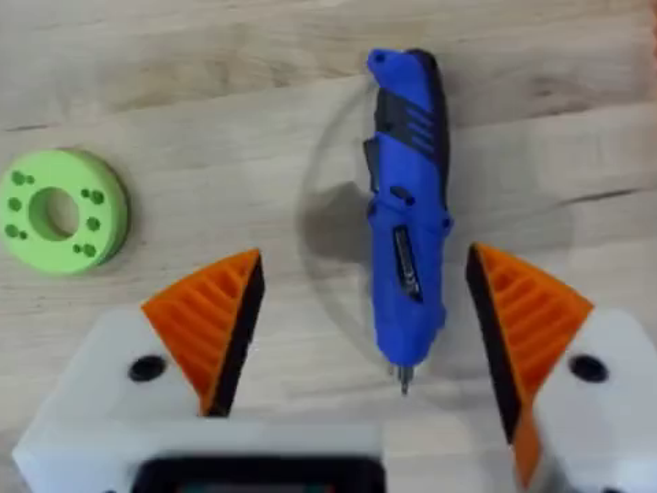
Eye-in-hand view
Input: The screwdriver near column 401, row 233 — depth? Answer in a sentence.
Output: The distance between the lens and the screwdriver near column 401, row 233 is 31.5 centimeters.
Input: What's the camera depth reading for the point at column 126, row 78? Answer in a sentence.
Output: The point at column 126, row 78 is at a depth of 36.0 centimeters.
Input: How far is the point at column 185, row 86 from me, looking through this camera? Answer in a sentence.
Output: The estimated depth of the point at column 185, row 86 from the camera is 35.7 centimeters.
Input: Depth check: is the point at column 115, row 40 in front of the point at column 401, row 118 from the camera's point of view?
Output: no
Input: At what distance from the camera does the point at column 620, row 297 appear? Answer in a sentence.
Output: From the lens, the point at column 620, row 297 is about 35.1 centimeters away.
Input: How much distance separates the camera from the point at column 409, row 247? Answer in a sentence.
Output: Seen from the camera, the point at column 409, row 247 lies at a depth of 31.7 centimeters.
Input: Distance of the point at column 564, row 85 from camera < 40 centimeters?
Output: yes
